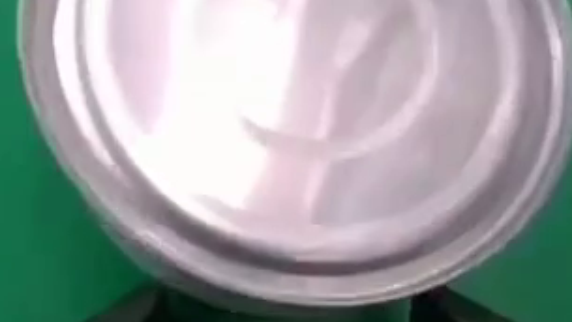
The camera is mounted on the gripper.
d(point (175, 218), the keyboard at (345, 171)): Keyboard not visible.
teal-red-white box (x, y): Teal-red-white box not visible.
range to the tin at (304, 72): 0.081m.
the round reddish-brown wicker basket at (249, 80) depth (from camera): Can't see any round reddish-brown wicker basket.
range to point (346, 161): 0.079m.
